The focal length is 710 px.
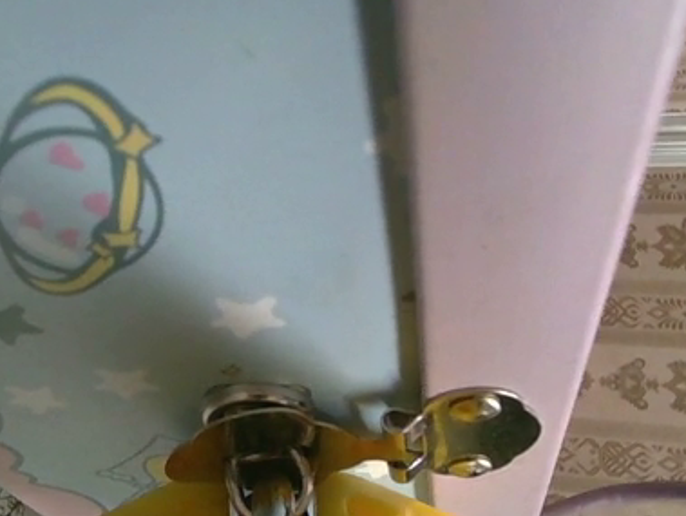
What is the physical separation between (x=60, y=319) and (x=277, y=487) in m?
0.029

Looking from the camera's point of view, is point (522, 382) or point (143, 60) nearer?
point (143, 60)

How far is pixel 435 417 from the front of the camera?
0.076m

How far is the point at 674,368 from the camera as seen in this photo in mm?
687

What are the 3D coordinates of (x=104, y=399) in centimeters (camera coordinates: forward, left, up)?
(7.5, 2.6, -1.6)

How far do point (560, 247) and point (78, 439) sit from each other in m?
0.062

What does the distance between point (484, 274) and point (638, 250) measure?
2.422 feet

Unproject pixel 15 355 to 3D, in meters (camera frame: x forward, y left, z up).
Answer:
(0.068, 0.033, -0.010)

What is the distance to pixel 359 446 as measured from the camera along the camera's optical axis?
0.269ft

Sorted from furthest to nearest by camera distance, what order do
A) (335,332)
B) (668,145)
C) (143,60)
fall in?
(668,145) → (335,332) → (143,60)

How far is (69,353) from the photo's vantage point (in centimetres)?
6.8

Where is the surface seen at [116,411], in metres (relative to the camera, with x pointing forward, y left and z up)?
(0.078, 0.026, -0.018)

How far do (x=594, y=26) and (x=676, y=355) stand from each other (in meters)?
0.721

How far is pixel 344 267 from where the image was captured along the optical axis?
0.188 feet

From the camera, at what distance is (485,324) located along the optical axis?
6.3cm

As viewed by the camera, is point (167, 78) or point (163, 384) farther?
point (163, 384)

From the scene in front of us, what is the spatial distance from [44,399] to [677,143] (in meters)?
0.796

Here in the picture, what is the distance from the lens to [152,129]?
4.6cm

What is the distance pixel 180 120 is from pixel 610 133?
0.091 feet

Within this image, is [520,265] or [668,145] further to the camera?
[668,145]

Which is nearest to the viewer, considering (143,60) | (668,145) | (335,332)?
(143,60)

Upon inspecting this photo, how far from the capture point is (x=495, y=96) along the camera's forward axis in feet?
0.146

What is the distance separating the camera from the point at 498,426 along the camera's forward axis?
0.248 ft
